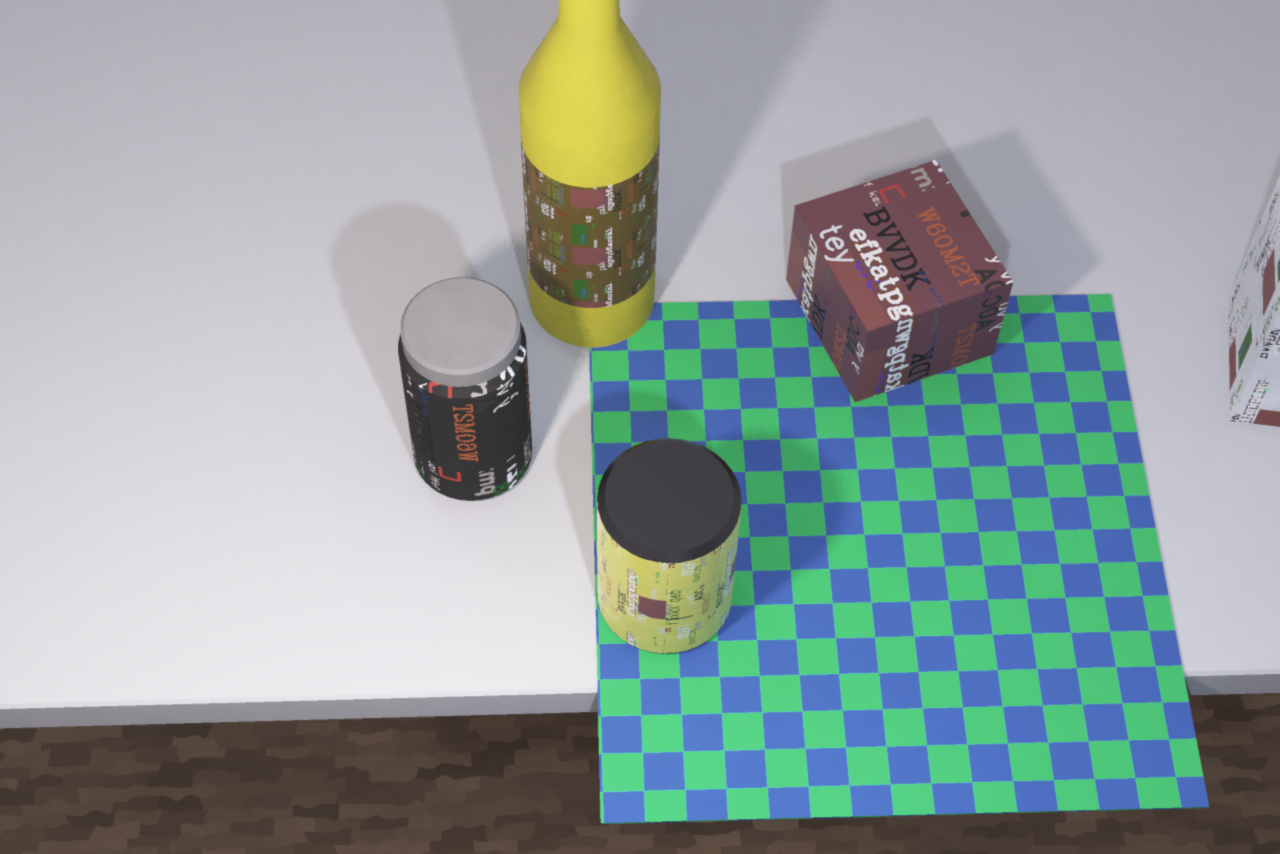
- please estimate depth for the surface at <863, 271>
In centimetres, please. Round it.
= 120
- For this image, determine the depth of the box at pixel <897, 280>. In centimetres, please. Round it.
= 119
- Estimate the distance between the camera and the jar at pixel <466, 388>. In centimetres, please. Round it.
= 110
